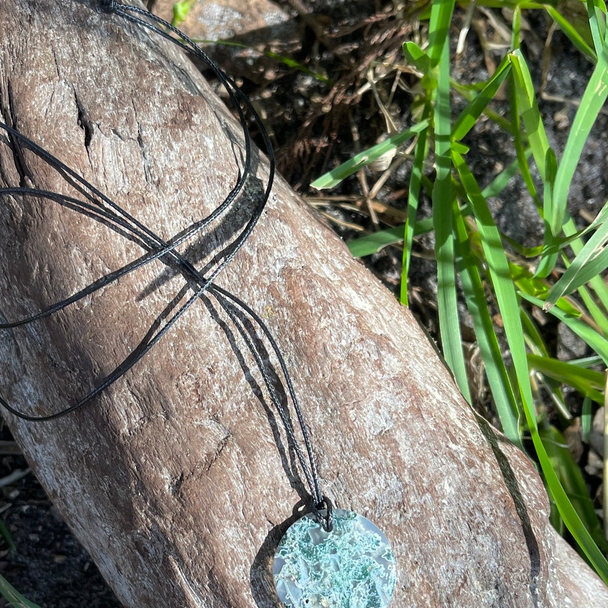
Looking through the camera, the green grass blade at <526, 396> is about 29cm away.
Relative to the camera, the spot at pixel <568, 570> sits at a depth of 29cm.
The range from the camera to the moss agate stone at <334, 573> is 25cm.
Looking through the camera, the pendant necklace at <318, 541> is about 26cm away.
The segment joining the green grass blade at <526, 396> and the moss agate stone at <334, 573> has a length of 8cm.
